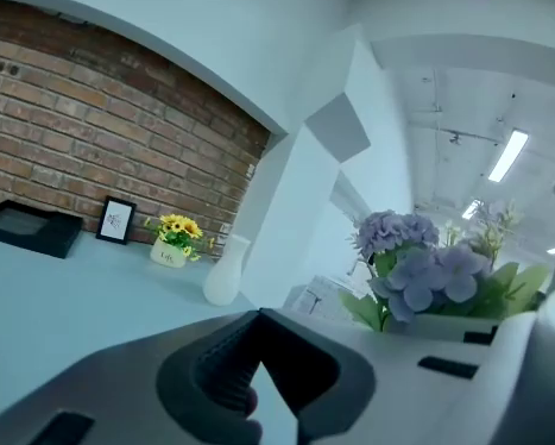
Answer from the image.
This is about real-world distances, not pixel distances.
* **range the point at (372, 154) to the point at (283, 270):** 1.29m
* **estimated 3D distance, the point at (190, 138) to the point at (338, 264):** 1.97m
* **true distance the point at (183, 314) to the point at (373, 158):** 1.78m
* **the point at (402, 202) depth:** 2.92m
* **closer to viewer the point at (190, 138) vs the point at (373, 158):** The point at (190, 138)
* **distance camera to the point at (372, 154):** 1.46m
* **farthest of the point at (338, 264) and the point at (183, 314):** The point at (338, 264)
